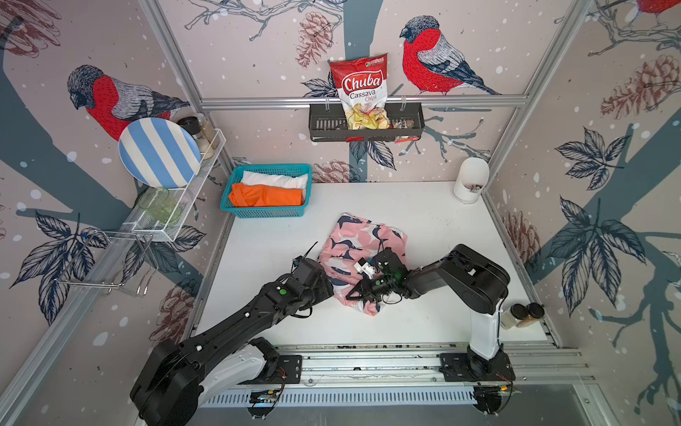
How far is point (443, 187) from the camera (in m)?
1.218
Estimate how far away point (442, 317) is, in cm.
84.5
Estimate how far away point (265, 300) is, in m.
0.568
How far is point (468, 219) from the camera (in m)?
1.108
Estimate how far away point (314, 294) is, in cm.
72.1
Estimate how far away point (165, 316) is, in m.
0.793
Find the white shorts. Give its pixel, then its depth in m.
(300, 183), 1.139 m
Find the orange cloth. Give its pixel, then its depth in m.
(240, 194), 1.081 m
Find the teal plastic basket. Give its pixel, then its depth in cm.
(274, 190), 111.8 cm
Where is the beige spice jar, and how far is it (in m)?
(207, 129), 0.865 m
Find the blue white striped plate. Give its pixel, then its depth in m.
(161, 153), 0.743 m
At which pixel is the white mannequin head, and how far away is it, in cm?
(474, 171), 112.1 cm
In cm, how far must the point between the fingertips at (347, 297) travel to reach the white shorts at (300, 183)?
53.1
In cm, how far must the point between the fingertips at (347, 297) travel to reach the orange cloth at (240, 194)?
60.9
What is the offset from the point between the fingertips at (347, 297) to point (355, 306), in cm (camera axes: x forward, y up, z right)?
-3.8, -1.7, 2.7
